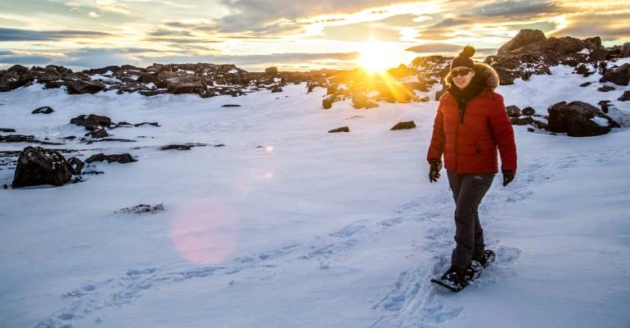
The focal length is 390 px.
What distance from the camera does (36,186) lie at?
8.65m

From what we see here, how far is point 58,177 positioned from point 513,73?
1042 inches

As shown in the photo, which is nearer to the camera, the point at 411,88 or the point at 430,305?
the point at 430,305

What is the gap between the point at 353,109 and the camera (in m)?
22.7

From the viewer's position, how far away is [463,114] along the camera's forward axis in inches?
145

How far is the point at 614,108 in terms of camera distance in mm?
13617

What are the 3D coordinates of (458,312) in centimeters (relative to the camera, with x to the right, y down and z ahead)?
(124, 128, 338)

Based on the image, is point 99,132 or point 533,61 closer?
point 99,132

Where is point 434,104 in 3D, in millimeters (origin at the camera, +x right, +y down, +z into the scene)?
(6629, -3280, 21656)

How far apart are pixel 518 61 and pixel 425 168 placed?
91.8 ft

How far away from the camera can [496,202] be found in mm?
6551

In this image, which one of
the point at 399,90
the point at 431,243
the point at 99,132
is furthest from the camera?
the point at 399,90

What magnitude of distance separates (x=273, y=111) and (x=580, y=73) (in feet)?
70.6

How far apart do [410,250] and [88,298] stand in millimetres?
3563

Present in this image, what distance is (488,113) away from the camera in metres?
3.55

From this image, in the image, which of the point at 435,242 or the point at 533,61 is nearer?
the point at 435,242

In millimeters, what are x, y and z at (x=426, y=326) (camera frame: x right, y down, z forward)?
(918, 1335, 3219)

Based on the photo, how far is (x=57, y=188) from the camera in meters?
8.71

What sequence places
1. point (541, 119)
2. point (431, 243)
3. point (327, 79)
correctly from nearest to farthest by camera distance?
point (431, 243) < point (541, 119) < point (327, 79)

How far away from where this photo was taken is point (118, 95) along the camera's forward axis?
32.7m

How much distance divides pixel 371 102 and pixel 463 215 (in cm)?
1951

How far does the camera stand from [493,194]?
22.9ft

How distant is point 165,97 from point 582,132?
29.3 m
